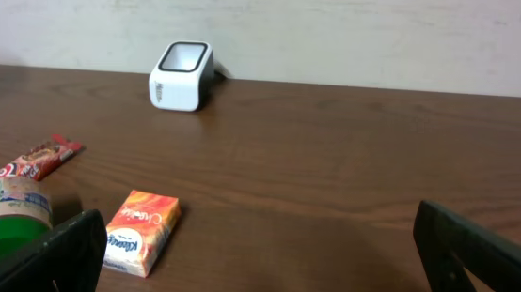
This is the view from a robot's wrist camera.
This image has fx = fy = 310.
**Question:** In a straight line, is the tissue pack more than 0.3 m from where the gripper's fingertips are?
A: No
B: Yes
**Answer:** A

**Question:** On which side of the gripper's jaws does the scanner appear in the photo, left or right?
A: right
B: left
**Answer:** B

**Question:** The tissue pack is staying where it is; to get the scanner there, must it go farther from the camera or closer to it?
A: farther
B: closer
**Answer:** B

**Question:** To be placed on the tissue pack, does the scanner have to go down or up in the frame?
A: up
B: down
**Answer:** B

